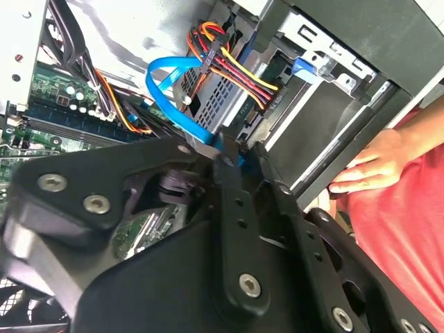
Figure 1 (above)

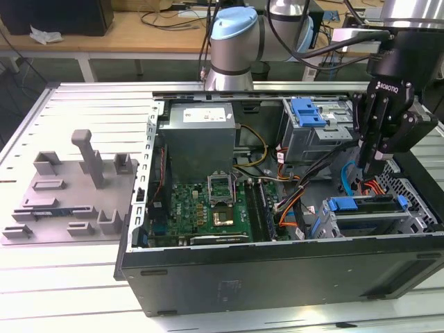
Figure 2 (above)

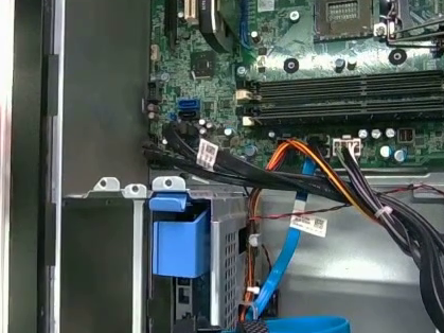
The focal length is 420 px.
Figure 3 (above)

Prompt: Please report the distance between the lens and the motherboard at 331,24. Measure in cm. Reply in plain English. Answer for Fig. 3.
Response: The motherboard at 331,24 sits 32.7 cm from the camera.

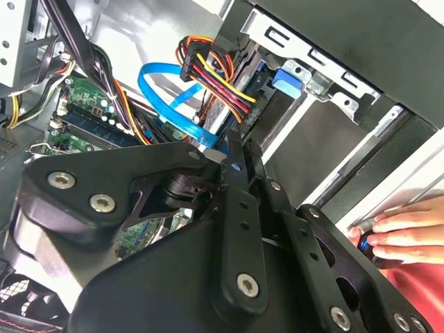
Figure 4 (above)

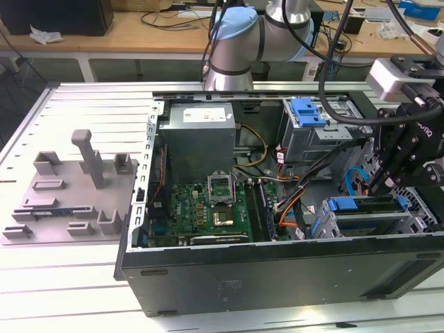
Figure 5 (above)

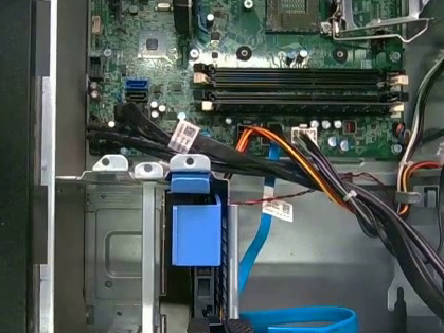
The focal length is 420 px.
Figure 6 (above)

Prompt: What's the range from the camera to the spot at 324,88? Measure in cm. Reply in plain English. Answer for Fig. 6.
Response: The distance from the camera to the spot at 324,88 is 32.6 cm.

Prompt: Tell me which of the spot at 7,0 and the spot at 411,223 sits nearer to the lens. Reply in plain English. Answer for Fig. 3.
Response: Of the spot at 7,0 and the spot at 411,223, nearest the camera position is the spot at 411,223.

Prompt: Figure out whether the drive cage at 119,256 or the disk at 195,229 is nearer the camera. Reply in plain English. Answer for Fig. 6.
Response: Of the disk at 195,229 and the drive cage at 119,256, the camera is closer to the disk.

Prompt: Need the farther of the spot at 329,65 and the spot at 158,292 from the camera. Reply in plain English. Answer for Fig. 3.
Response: For the spot at 329,65 versus the spot at 158,292, the deeper object is the spot at 329,65.

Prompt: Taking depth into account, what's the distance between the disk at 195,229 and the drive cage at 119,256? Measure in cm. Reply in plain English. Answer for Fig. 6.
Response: Between the disk at 195,229 and the drive cage at 119,256, the distance is 16.9 cm.

